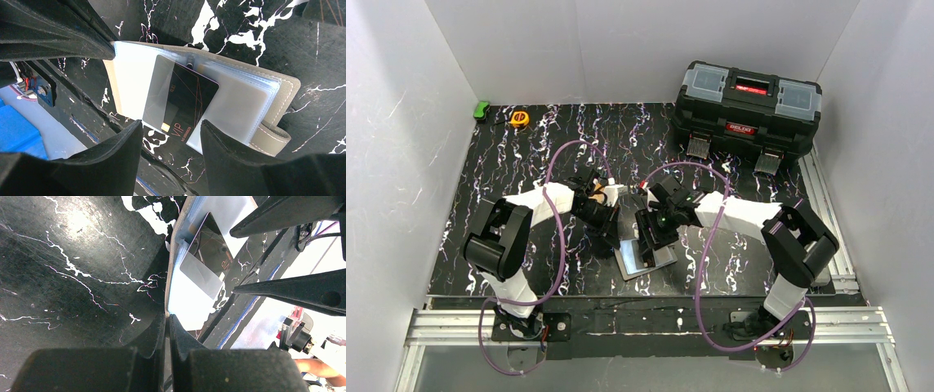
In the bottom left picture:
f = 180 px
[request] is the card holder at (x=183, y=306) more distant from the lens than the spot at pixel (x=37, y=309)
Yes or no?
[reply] yes
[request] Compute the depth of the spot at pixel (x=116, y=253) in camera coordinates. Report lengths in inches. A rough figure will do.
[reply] Looks like 5 inches.
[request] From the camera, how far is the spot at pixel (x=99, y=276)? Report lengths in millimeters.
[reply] It's about 120 millimeters away.
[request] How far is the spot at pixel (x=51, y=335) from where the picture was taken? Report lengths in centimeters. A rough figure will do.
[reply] Depth: 12 centimeters.
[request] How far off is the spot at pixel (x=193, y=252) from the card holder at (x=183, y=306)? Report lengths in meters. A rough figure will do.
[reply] ~0.05 meters
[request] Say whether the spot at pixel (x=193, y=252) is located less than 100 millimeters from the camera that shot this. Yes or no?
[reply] no
